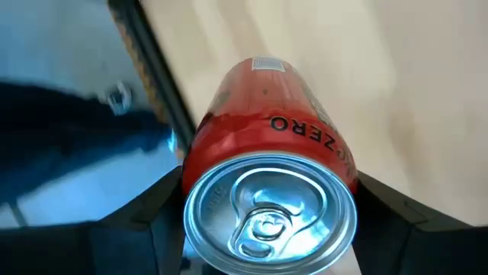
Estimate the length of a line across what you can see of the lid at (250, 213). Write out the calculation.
Real size ≈ 5.2 cm
Edge pixels: (184, 213), (355, 213)
Size in pixels = 355 - 184 = 171 px
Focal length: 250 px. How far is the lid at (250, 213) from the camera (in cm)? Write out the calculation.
Depth = focal length × real size / size in pixels = 250 × 5.2 / 171 = 7.6 cm
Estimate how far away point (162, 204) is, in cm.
7.1
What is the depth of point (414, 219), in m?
0.066
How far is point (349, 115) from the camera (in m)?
0.227
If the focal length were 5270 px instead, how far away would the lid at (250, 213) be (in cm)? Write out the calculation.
Depth = focal length × real size / size in pixels = 5270 × 5.2 / 171 = 160.3 cm
